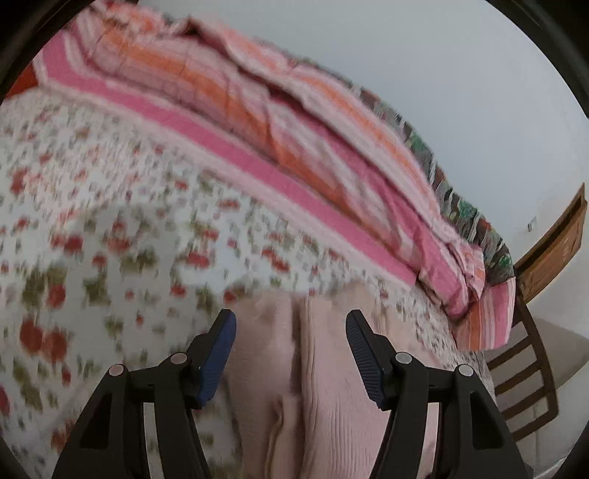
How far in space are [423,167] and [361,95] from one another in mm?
241

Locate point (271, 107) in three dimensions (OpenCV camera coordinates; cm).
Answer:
(-3.1, -24.3, 31.3)

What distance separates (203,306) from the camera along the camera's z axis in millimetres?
166

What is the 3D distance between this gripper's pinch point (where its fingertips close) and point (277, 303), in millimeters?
65

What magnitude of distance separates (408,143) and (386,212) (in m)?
0.215

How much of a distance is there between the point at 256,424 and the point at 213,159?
0.327m

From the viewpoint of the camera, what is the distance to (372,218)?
17.00 inches

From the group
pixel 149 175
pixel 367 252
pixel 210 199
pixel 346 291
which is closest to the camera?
pixel 149 175

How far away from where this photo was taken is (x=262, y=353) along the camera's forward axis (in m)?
0.148

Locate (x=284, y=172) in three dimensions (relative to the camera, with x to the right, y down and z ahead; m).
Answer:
(-0.012, -0.150, 0.390)

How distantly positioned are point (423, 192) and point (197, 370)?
0.521m

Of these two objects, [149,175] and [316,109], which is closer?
[149,175]

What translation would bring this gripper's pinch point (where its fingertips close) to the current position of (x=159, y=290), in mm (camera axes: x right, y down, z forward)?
(-98, -9, 18)

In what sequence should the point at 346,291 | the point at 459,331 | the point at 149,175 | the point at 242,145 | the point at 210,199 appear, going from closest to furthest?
the point at 149,175
the point at 210,199
the point at 346,291
the point at 242,145
the point at 459,331

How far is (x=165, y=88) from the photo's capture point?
0.907 feet

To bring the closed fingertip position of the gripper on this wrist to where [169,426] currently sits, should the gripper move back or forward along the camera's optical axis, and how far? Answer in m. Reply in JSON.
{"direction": "back", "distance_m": 0.088}

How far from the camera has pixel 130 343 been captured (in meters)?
0.110

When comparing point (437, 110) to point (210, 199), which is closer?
point (210, 199)

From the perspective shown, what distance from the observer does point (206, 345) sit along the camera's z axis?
82 mm

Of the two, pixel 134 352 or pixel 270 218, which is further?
pixel 270 218

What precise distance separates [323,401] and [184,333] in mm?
109

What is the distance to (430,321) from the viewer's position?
1.589 ft

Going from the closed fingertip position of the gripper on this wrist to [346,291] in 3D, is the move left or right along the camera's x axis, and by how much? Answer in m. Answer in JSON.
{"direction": "right", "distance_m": 0.074}

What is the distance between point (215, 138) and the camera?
1.074 feet

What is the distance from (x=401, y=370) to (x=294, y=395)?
3.58 inches

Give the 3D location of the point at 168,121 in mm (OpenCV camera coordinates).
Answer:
(-197, -217, 278)

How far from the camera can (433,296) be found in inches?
22.45
